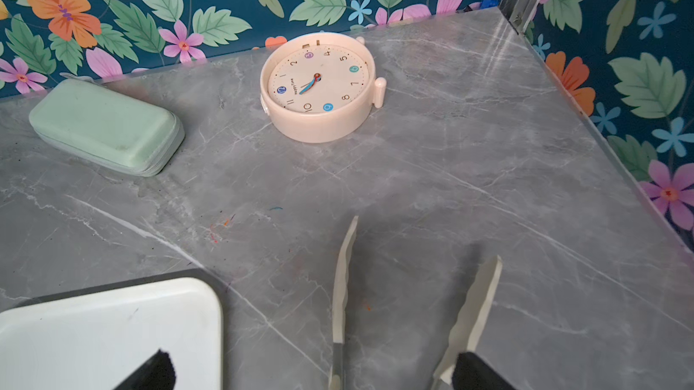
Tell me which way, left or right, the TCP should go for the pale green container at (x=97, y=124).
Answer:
With respect to the fingers, the pale green container at (x=97, y=124) is located on the left.
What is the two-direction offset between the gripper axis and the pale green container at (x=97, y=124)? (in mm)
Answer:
To center the pale green container at (x=97, y=124) on the tool axis, the gripper moves 220 millimeters left and 23 millimeters up.
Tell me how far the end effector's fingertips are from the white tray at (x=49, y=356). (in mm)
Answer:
From the fingertips, the distance to the white tray at (x=49, y=356) comes to 265 millimeters.
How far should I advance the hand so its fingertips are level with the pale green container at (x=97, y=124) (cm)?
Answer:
Measured along the approach axis, the fingertips are short of the pale green container at (x=97, y=124) by 24.3 centimeters.
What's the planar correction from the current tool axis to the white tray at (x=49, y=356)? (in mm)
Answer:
To center the white tray at (x=49, y=356) on the tool axis, the gripper moves 214 millimeters left and 124 millimeters down.
